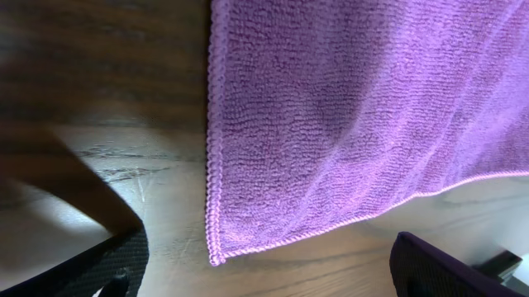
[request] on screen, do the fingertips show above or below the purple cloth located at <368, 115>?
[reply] below
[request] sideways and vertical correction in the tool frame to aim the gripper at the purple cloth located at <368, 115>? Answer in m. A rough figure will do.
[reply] 0.05 metres right, 0.03 metres up
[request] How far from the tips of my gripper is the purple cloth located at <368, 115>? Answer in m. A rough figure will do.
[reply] approx. 0.07 metres
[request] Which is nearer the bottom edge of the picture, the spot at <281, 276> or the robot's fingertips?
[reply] the spot at <281, 276>
